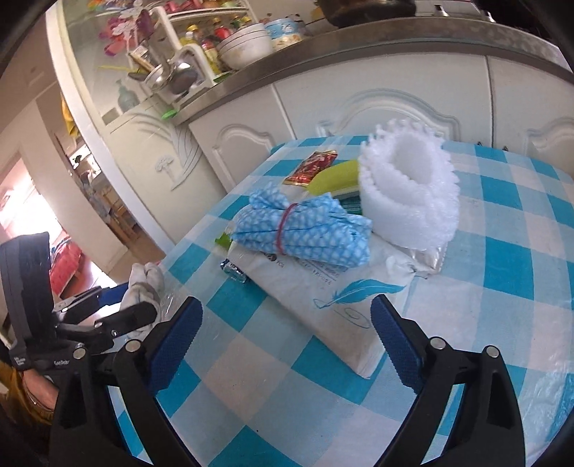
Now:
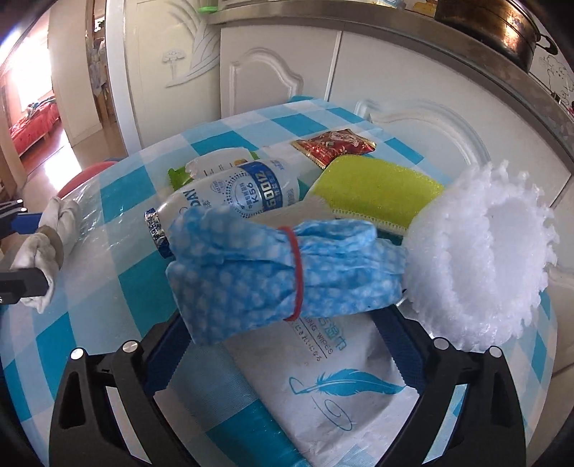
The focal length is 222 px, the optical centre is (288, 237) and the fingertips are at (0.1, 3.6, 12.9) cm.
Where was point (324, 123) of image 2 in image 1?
[299, 157]
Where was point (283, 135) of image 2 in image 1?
[276, 181]
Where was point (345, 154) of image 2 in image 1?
[320, 170]
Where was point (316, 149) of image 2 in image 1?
[299, 177]
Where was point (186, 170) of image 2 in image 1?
[226, 233]
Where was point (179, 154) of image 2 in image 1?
[214, 225]
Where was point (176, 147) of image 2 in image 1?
[209, 222]
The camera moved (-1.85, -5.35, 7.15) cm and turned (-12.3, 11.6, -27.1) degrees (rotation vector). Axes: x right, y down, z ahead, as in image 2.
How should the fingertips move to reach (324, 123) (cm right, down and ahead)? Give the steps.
Same point in image 1: (299, 157)
Lens distortion: too large to triangulate
Depth by eye ~ 27.5 cm
Right of the camera ~ 5.0 cm
Down from the camera ~ -15.8 cm
From the fingertips = (right, down, depth) - fingertips = (5.0, -15.8, 27.5) - (0.1, 3.6, 12.9) = (4.9, -19.4, 14.6) cm
Is that point where the fingertips would close? no
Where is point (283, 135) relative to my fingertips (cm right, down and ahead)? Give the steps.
Same point in image 1: (276, 181)
Lens distortion: too large to triangulate
Depth by eye ~ 23.8 cm
Right of the camera ~ -0.6 cm
Down from the camera ~ -11.9 cm
From the fingertips = (right, down, depth) - fingertips = (-0.6, -11.9, 23.8) - (0.1, 3.6, 12.9) = (-0.7, -15.5, 10.9) cm
Is that point where the fingertips would close? no
